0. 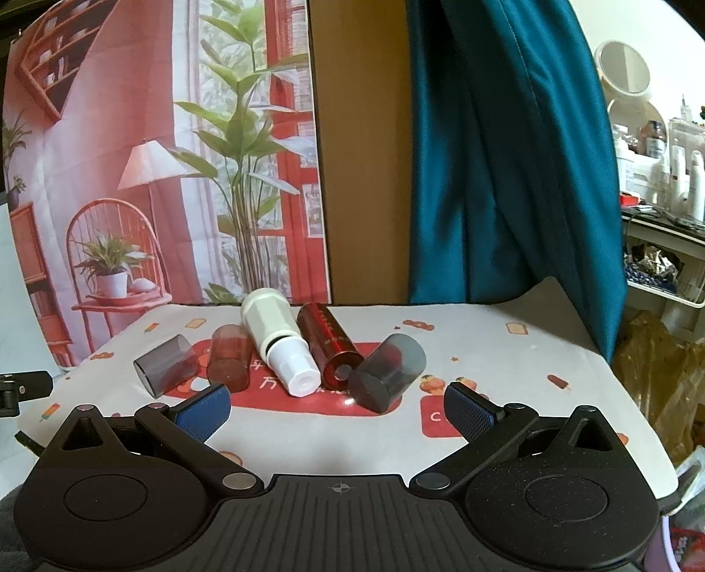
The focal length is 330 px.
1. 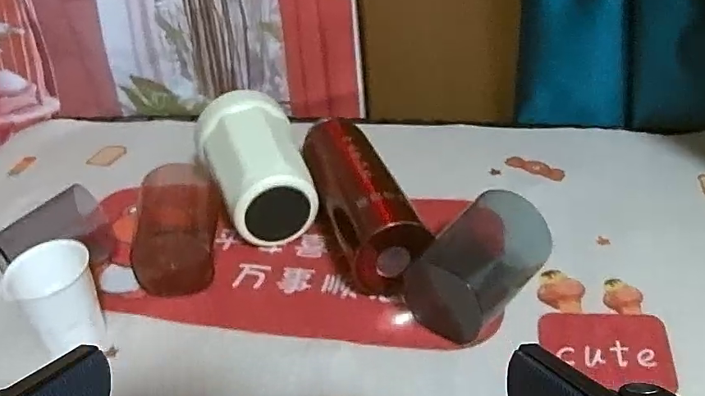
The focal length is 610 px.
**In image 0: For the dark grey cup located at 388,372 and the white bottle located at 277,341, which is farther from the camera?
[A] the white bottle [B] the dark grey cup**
A

